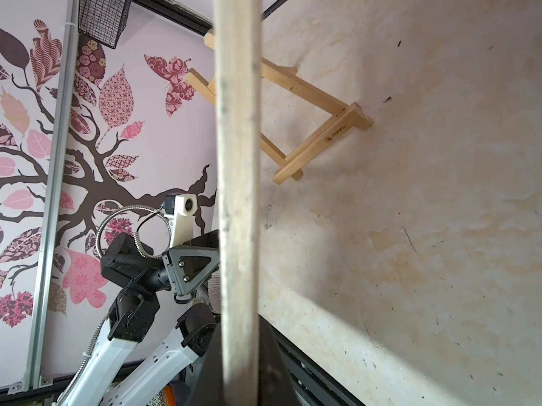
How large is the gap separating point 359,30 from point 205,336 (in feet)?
1.909

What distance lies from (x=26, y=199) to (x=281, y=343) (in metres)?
0.683

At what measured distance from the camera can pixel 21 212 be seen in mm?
563

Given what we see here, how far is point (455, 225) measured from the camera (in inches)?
12.59

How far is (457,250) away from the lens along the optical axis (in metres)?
0.316

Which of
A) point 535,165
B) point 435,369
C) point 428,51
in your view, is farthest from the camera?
point 428,51

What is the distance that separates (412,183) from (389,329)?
0.601 ft

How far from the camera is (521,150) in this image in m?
0.283

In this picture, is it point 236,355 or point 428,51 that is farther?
point 428,51

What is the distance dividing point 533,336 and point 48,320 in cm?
94.0

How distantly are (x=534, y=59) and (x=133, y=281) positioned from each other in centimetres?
56.5

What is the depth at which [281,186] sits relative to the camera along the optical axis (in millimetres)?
572

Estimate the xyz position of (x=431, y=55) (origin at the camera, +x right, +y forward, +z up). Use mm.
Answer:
(209, 355, 183)

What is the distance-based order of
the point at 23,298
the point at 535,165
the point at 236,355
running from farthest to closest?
the point at 23,298, the point at 535,165, the point at 236,355

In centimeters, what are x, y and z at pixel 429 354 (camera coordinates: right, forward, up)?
(18.4, 32.9, -16.6)

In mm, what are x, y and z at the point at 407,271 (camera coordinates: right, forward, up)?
(174, 354, -81)

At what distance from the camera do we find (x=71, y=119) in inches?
24.55

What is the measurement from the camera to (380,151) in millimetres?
398

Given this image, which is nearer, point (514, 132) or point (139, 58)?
point (514, 132)

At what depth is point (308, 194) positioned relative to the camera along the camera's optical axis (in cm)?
50.7

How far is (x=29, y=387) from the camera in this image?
0.595 m

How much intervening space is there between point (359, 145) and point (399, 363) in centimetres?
29.0
